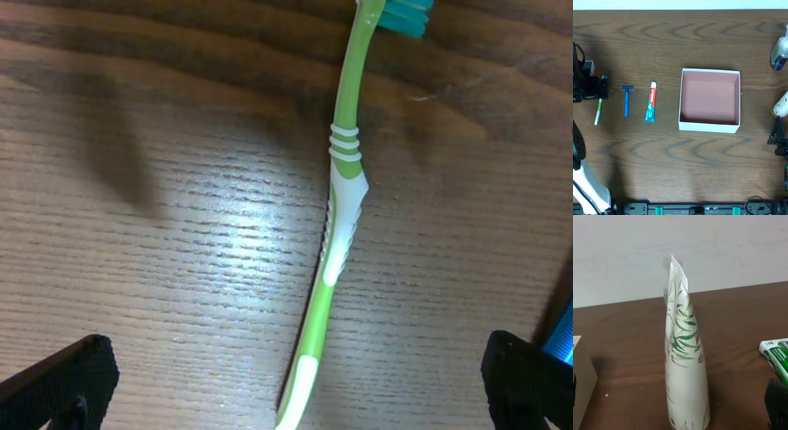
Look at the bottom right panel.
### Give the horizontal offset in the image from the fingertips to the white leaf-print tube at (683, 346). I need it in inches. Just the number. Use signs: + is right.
0.5

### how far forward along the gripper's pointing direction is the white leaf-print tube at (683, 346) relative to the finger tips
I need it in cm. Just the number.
7.0

